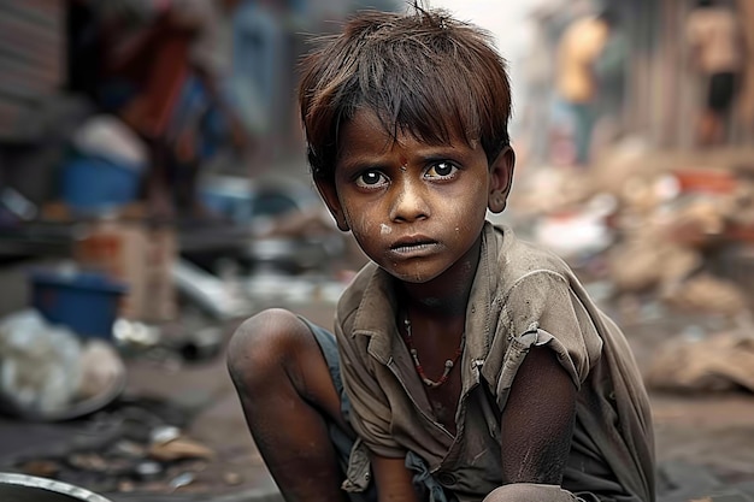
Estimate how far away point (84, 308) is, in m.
3.777
